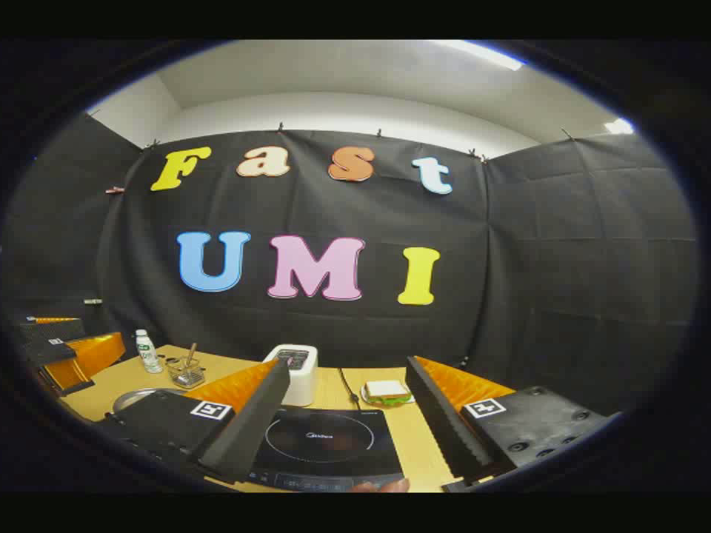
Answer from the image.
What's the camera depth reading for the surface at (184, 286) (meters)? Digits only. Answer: 0.787
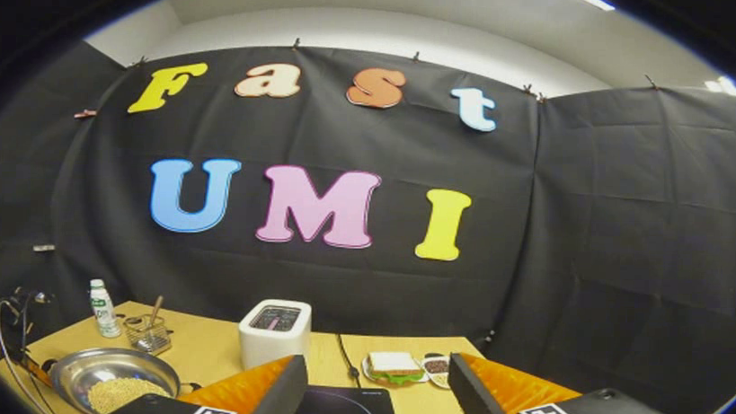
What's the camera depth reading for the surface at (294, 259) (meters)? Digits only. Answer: 0.839
